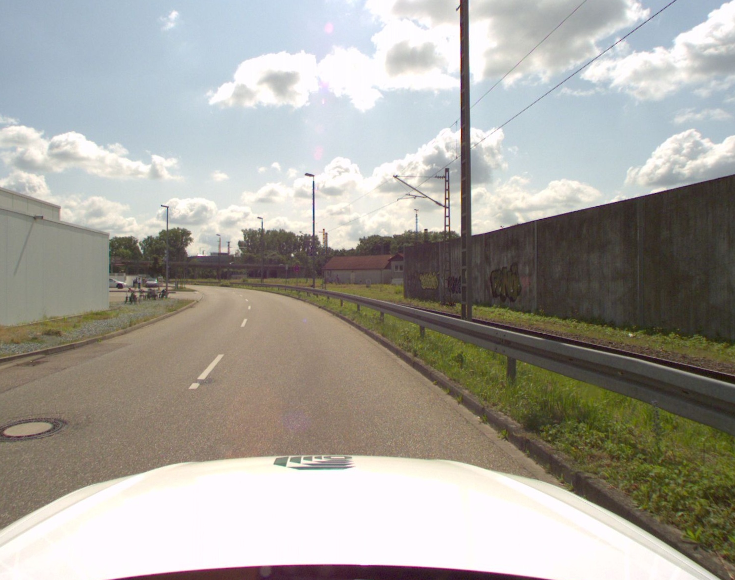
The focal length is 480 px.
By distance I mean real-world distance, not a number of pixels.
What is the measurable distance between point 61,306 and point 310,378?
12.5 metres

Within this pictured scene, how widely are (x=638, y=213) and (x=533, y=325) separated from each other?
4.60 m

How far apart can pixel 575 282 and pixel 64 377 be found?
1728 cm

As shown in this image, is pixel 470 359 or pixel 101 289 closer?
pixel 470 359

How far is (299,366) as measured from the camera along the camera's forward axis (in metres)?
8.18

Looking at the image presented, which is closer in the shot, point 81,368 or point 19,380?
point 19,380

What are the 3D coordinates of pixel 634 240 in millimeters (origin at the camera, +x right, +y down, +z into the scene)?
(8081, -1534, 15983)

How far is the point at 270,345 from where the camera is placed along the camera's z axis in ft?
34.9

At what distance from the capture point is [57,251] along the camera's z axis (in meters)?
14.8

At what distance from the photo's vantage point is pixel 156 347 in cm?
1049

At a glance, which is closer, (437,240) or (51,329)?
(51,329)

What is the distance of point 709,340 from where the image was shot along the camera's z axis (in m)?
13.0

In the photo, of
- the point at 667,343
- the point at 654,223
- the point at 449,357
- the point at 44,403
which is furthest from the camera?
the point at 654,223

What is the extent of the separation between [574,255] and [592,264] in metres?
1.10

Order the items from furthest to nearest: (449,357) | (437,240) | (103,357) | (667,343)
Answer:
(437,240) → (667,343) → (103,357) → (449,357)

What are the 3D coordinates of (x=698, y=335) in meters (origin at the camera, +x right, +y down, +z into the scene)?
(8.09, 1.09, 13.21)

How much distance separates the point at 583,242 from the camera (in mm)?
18490

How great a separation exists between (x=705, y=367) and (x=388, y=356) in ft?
18.7

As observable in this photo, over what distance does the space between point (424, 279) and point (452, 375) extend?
95.7 ft

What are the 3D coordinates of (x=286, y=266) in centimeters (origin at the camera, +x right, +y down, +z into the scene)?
(-803, -224, 4523)

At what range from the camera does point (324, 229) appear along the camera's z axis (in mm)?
58839

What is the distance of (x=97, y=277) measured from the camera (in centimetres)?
1824

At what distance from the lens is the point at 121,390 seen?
6.29 metres
